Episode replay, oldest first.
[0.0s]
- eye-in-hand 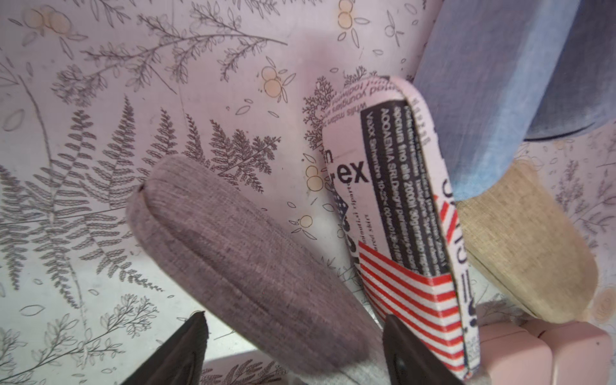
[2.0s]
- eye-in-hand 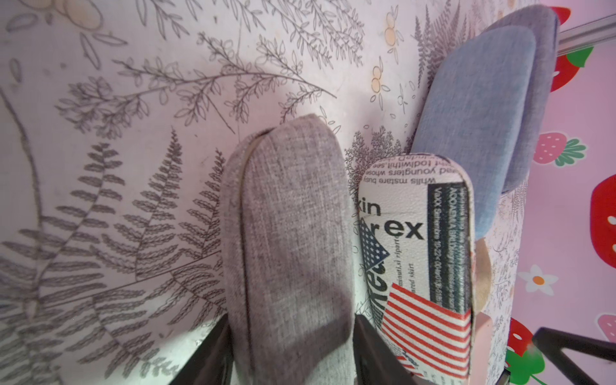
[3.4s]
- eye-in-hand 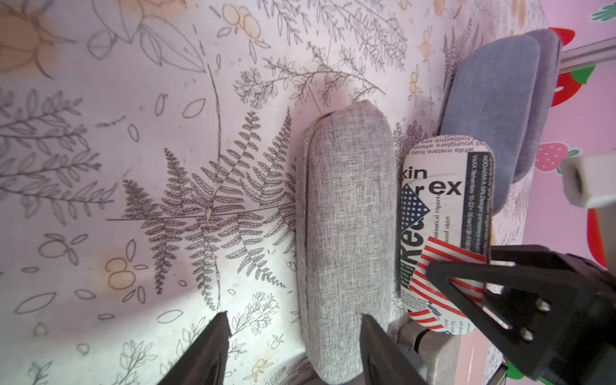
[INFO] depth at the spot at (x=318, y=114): 13.8 cm
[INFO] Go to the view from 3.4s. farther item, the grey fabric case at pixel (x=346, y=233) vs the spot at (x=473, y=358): The spot at (x=473, y=358)
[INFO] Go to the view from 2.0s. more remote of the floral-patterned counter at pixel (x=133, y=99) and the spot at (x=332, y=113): The spot at (x=332, y=113)
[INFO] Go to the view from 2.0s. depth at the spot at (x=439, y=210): 11.0 cm
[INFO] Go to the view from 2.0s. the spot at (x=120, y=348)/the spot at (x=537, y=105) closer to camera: The spot at (x=120, y=348)
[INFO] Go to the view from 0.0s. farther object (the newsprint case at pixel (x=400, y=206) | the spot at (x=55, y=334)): The spot at (x=55, y=334)
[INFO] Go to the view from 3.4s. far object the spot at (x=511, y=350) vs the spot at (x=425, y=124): The spot at (x=425, y=124)
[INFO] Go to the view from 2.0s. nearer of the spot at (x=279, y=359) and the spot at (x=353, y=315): The spot at (x=279, y=359)
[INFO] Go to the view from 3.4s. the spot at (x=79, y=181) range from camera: 8.1 cm
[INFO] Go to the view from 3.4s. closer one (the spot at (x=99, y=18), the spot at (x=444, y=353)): The spot at (x=99, y=18)
